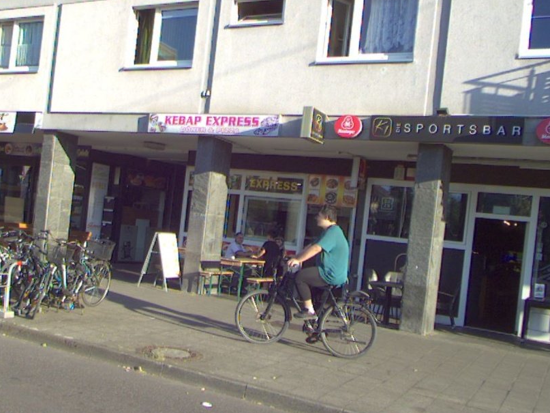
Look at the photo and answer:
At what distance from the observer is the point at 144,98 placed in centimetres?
1416

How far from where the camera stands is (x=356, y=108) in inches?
481

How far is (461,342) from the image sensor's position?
1136 centimetres

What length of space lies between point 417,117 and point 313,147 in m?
2.51

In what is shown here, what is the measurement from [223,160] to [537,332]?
22.1 ft

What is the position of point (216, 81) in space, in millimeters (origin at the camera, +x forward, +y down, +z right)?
(13441, -2389, -1195)

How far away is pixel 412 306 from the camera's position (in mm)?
11677

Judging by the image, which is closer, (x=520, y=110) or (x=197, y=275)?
(x=520, y=110)

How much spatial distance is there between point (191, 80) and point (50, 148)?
4168mm

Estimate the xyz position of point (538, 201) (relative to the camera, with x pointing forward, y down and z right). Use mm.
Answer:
(13323, -69, 4845)

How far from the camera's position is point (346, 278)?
8.66 m

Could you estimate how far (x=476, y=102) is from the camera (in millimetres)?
11385

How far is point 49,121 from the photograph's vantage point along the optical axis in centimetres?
1535

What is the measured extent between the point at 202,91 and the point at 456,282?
20.4ft

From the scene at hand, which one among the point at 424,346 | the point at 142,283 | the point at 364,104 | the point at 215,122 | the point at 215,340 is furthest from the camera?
the point at 142,283

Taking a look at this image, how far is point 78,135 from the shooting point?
15713 millimetres

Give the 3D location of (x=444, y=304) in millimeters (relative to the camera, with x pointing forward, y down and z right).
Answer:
(13317, 1793, 3172)

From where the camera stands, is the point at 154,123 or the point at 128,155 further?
the point at 128,155

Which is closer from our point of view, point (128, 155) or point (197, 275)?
point (197, 275)

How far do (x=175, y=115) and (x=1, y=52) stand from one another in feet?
19.6

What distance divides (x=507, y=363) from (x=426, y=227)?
104 inches

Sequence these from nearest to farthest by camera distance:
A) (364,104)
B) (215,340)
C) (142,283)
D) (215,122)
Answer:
1. (215,340)
2. (364,104)
3. (215,122)
4. (142,283)

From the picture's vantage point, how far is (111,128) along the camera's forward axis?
47.7 ft
